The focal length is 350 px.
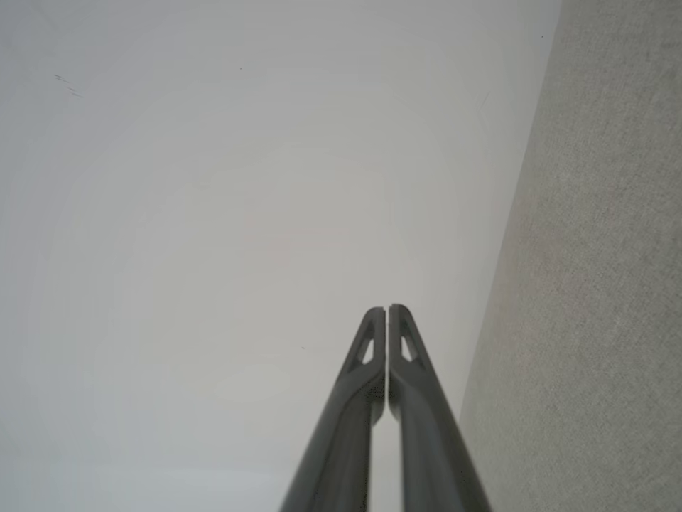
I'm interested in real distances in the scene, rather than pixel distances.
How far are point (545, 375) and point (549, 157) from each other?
0.181m

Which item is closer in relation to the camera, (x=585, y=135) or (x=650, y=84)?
(x=650, y=84)

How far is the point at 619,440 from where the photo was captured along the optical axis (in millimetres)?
178

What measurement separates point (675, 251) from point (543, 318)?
140 mm

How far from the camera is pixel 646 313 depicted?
0.533 feet

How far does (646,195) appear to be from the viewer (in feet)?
0.542

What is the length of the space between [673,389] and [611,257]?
0.078m

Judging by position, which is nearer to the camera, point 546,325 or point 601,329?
point 601,329

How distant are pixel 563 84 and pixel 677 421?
25.3 centimetres

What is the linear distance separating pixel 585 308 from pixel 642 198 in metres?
0.081

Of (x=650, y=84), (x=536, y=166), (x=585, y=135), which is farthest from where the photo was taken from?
(x=536, y=166)

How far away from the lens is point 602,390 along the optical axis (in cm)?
19.5

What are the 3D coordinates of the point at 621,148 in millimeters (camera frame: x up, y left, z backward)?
(63, -164, -186)

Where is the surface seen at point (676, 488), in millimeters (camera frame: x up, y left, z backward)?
(-109, -156, -141)

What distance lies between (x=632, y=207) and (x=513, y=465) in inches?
10.85

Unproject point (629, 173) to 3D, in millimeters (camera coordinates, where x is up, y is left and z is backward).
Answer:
(47, -162, -179)

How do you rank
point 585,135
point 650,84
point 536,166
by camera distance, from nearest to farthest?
point 650,84, point 585,135, point 536,166

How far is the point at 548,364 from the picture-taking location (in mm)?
261

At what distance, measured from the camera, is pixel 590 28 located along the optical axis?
0.227 metres

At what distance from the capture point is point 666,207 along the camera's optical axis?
5.97 inches

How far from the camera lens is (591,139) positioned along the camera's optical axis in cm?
21.8

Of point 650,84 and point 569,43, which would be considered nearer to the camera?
point 650,84

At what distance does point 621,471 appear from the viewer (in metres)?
0.176
